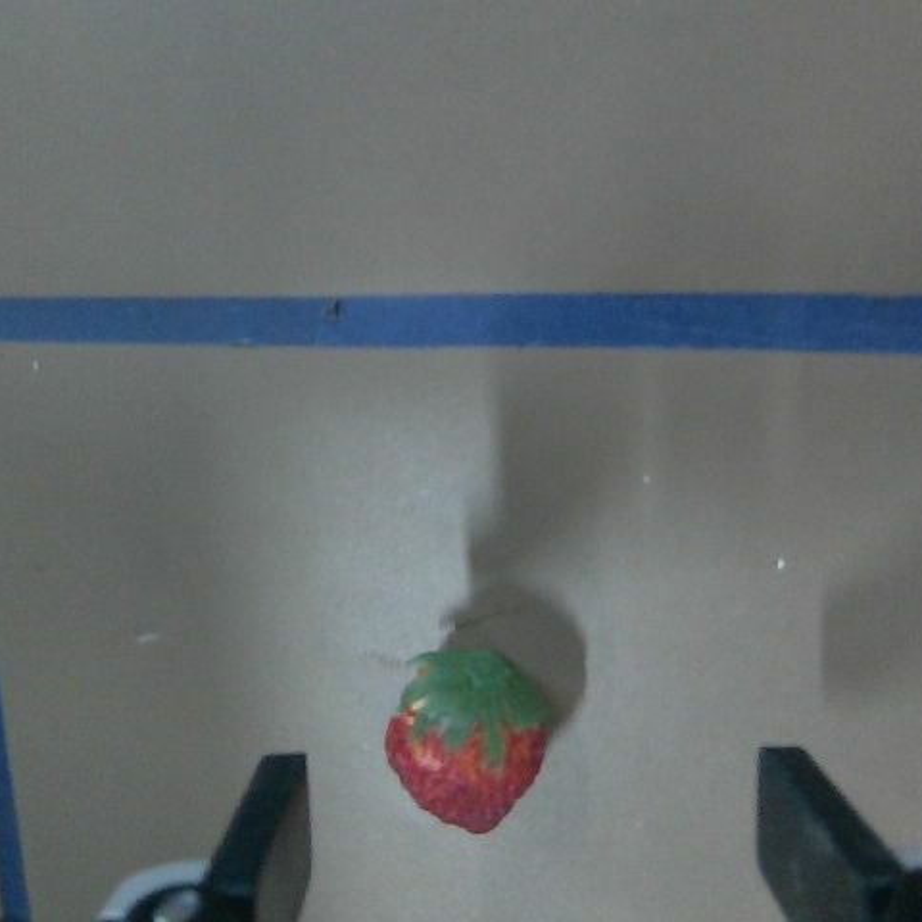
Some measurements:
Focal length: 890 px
How far must I push the gripper forward so the fingertips line up with the small red strawberry?
=> 7 mm
Is the small red strawberry to the gripper's left or to its right?
[a] right
[b] left
=> b
